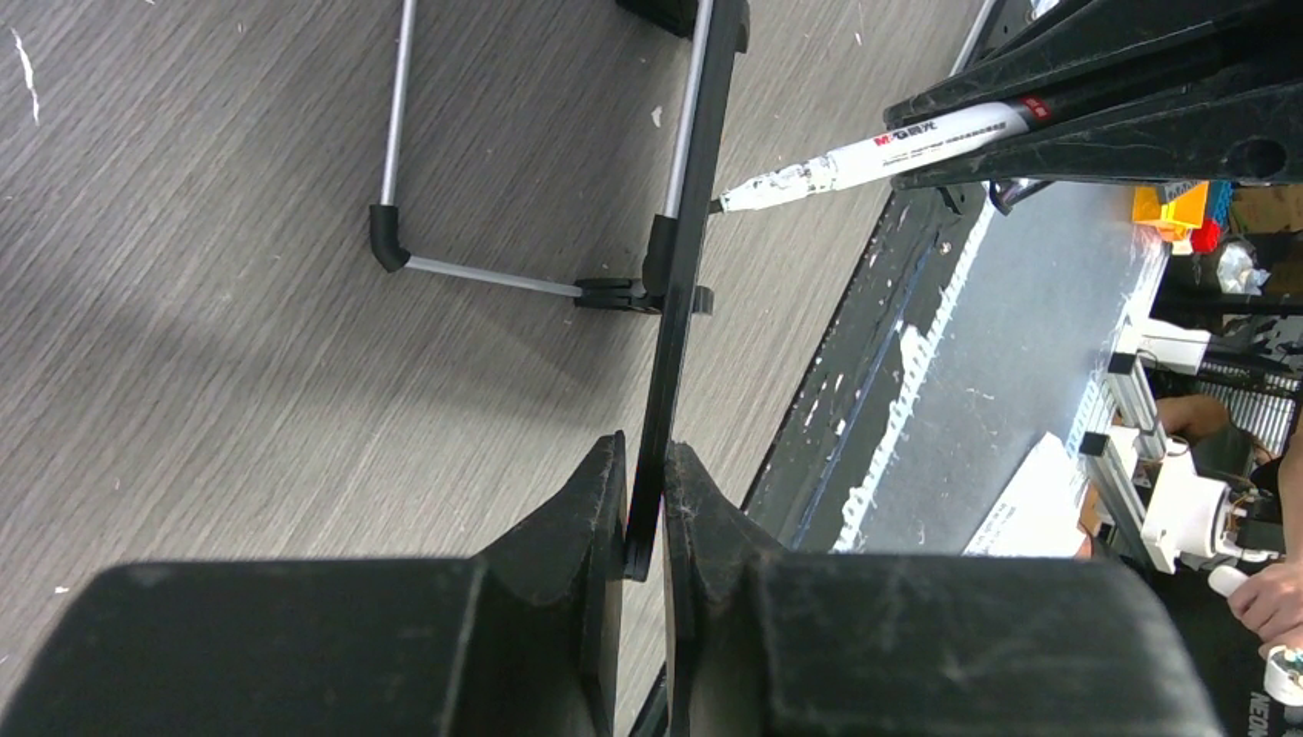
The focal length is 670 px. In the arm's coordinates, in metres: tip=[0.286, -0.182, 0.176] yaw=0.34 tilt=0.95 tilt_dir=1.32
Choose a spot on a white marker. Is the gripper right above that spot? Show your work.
White marker: at (947, 137)
Where the gripper would land: (405, 377)
Offset right in the image ≈ 0.072 m
Offset up in the image ≈ 0.073 m
Image right, in the arm's axes = (cos(yaw), sin(yaw)) = (cos(0.34), sin(0.34)) = (0.943, 0.333)
Image up, in the arm's axes = (-sin(yaw), cos(yaw)) = (-0.333, 0.943)
Move = offset right * image right + offset up * image up = 0.072 * (0.943, 0.333) + 0.073 * (-0.333, 0.943) = (0.044, 0.093) m
Goal = tip + move = (0.286, -0.182) + (0.044, 0.093) = (0.330, -0.089) m
Distance to move = sqrt(0.044^2 + 0.093^2) = 0.103 m
Lined up (within 0.02 m)? 0.103 >= 0.02, so no
